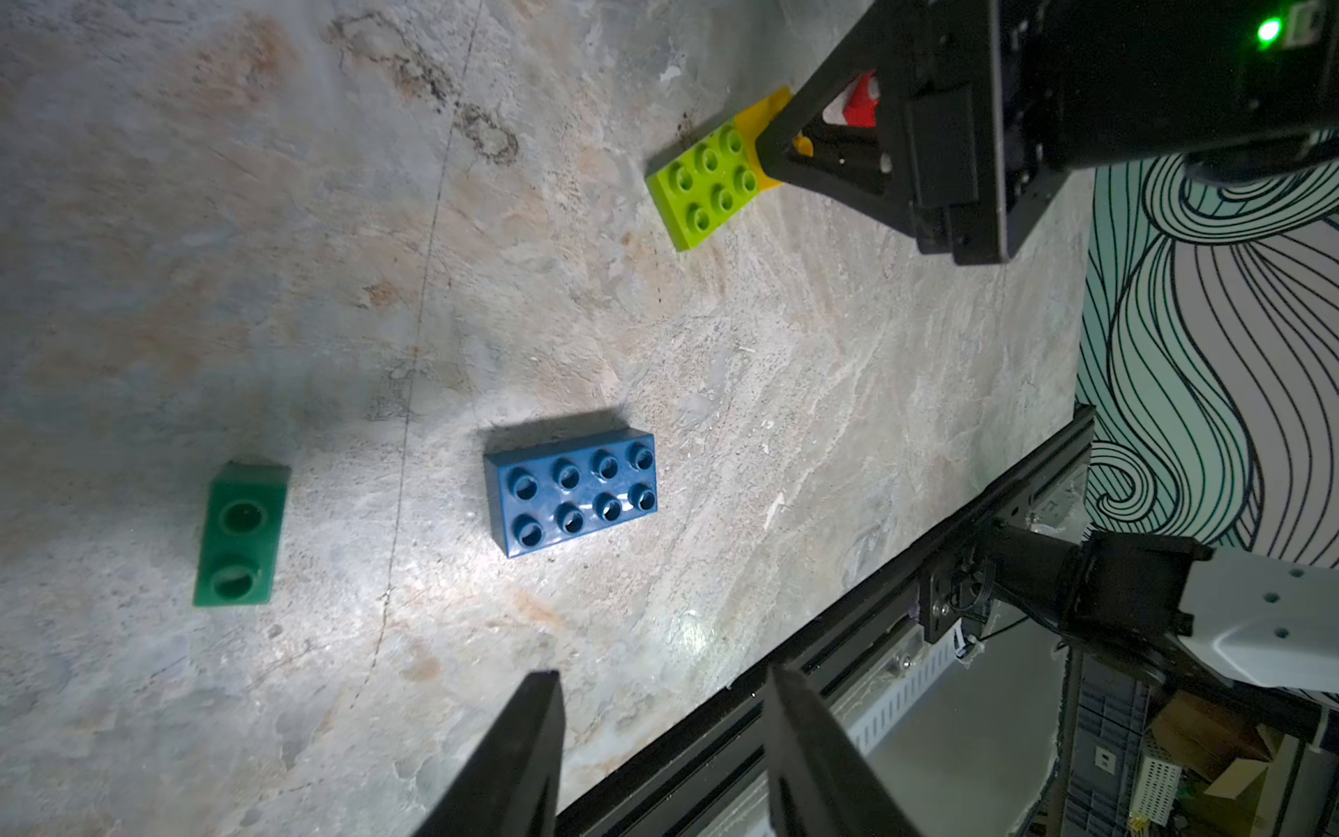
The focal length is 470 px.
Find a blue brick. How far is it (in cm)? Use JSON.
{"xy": [565, 489], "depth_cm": 16.6}
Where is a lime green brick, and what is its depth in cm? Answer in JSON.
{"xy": [704, 187], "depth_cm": 19.6}
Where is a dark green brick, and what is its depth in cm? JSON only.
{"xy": [248, 492], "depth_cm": 12.0}
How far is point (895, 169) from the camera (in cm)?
15.5
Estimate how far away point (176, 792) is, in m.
0.14
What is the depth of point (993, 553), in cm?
39.5
